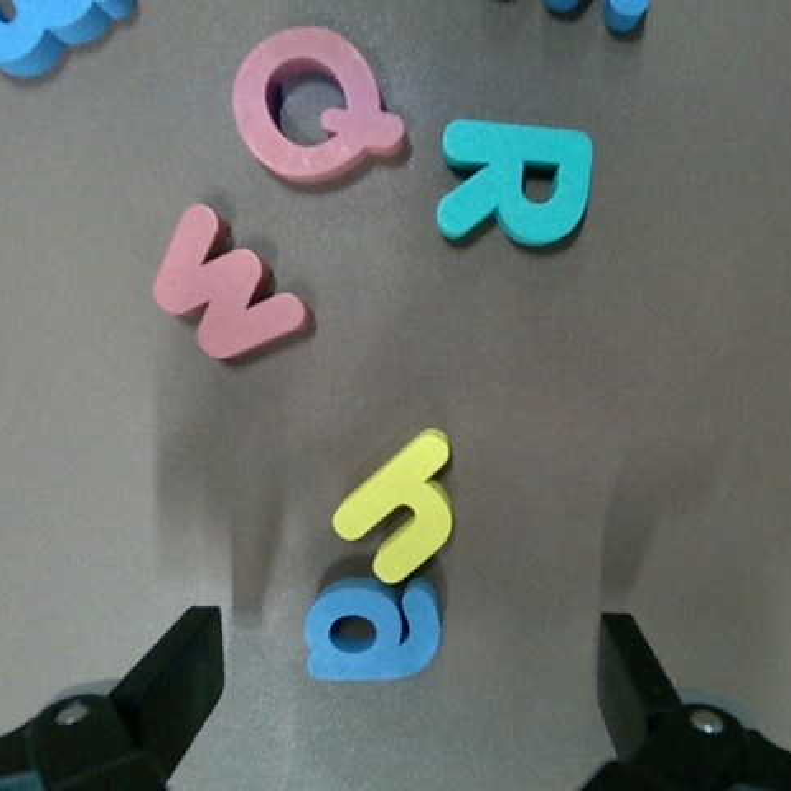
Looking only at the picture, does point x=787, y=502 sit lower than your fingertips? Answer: No.
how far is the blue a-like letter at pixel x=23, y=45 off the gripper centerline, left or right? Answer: My estimate is 84 millimeters left.
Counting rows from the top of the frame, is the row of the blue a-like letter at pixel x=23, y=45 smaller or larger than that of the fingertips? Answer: The row number is smaller for the blue a-like letter at pixel x=23, y=45.
